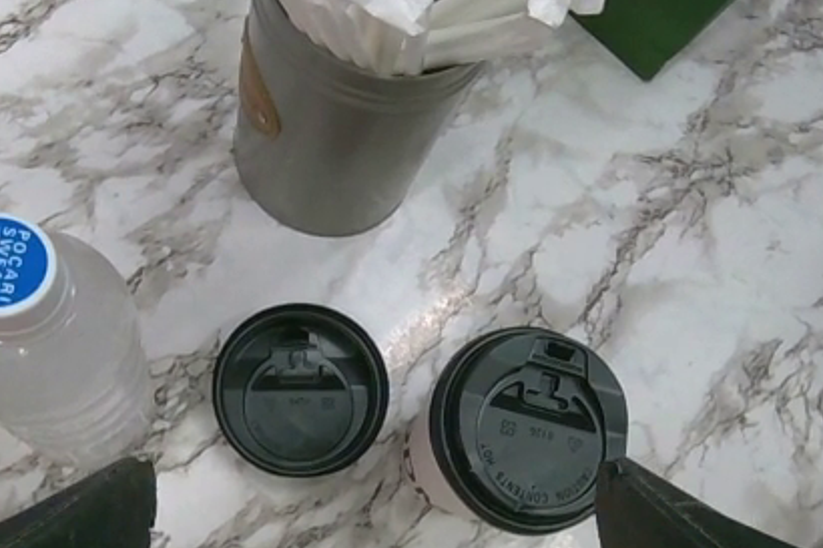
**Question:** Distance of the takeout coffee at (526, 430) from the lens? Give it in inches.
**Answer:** Roughly 12.9 in.

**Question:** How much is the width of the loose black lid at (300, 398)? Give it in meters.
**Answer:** About 0.092 m.

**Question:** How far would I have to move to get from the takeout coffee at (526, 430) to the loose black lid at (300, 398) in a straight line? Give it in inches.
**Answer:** That's roughly 5.6 in.

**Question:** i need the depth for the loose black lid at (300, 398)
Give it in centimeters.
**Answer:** I'd say 42.1 cm.

